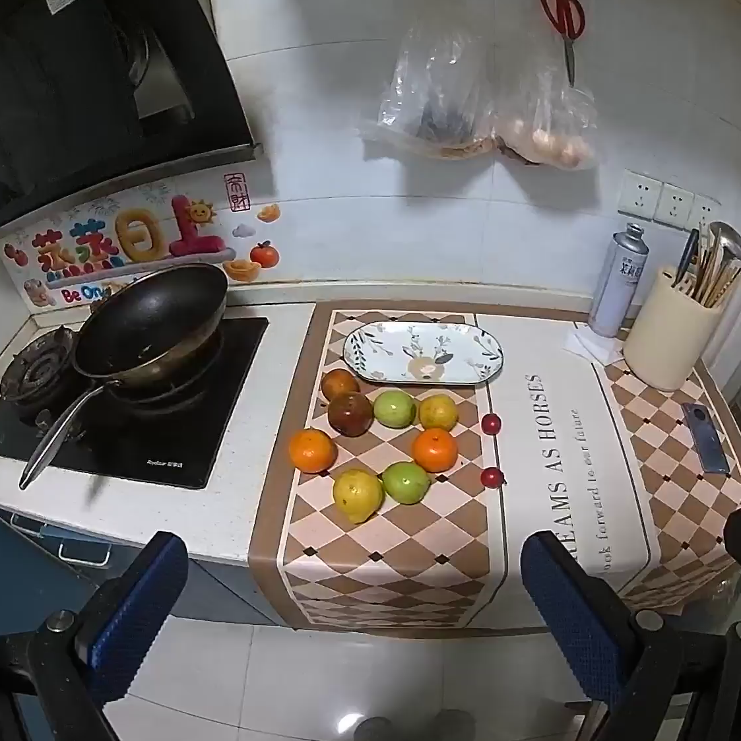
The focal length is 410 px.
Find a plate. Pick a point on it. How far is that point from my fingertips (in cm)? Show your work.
Where the fingertips would meet: pixel (352, 521), depth ≈ 13.1 cm
Plate: pixel (423, 353), depth ≈ 70.5 cm
Ahead = object depth - fingertip depth = 70.5 - 13.1 = 57.4 cm
Right of the fingertips ≈ 12.4 cm
Down from the fingertips ≈ -14.5 cm
Total distance = sqrt(ahead^2 + right^2 + down^2) = sqrt(57.4^2 + 12.4^2 + (-14.5)^2) = 60.5 cm
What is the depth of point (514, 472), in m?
0.545
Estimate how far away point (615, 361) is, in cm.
67.6
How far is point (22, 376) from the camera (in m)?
0.748
